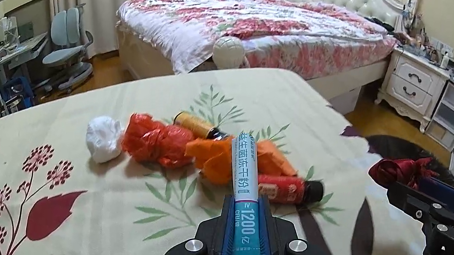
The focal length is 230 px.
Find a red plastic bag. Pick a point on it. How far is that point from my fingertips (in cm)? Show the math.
Where the fingertips would meet: pixel (247, 206), depth ≈ 13.1 cm
Red plastic bag: pixel (149, 140), depth ≈ 20.0 cm
Forward = object depth - fingertip depth = 20.0 - 13.1 = 6.9 cm
Right of the fingertips ≈ -9.2 cm
Down from the fingertips ≈ -4.1 cm
Total distance = √(forward² + right² + down²) = √(6.9² + (-9.2)² + (-4.1)²) = 12.2 cm
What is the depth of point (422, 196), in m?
0.115
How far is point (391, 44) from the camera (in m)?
1.386
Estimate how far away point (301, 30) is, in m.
0.851
